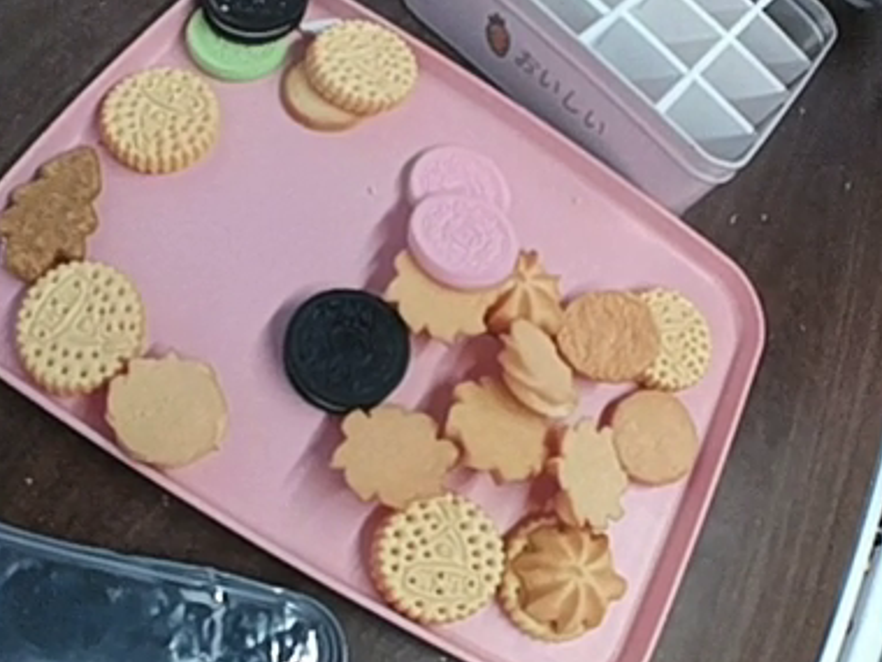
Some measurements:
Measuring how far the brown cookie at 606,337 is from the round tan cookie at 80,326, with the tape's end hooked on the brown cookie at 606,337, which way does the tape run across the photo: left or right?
Left
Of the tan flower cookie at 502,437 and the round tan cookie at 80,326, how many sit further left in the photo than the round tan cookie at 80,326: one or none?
None
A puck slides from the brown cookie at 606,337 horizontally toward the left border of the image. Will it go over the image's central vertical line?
Yes
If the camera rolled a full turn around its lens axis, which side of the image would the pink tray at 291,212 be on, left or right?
Left
